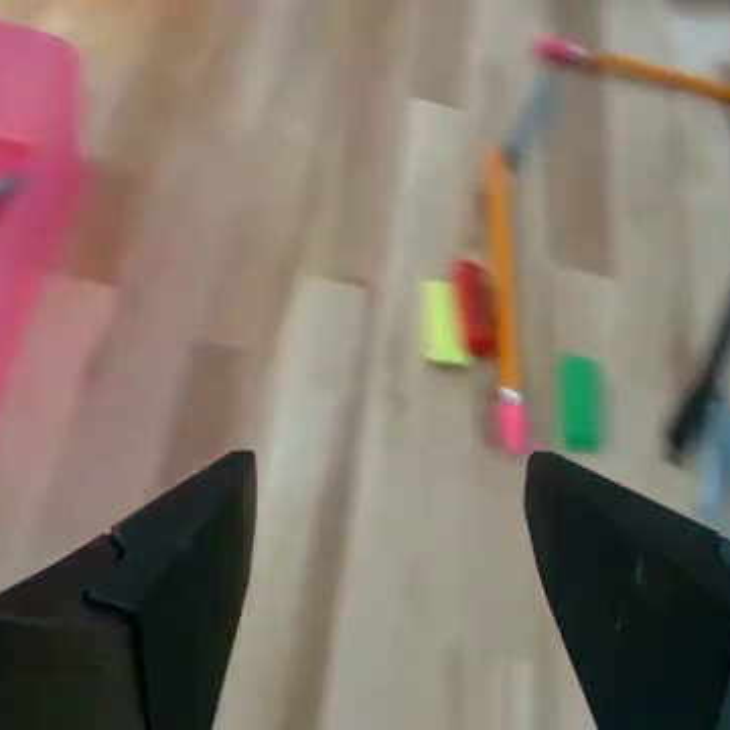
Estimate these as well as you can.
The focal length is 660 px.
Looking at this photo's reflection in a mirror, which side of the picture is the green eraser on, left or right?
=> Left
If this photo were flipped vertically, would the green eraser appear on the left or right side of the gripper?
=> Right
